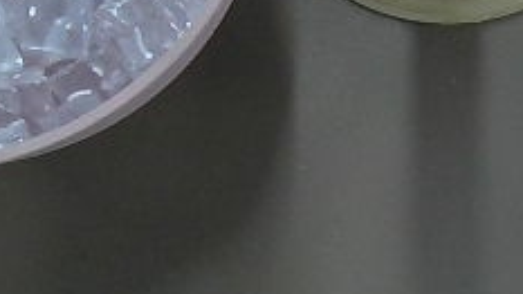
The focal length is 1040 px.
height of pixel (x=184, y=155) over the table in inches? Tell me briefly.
It's 0.0 inches up.
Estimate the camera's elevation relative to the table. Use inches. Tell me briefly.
The camera is at 15.0 inches.
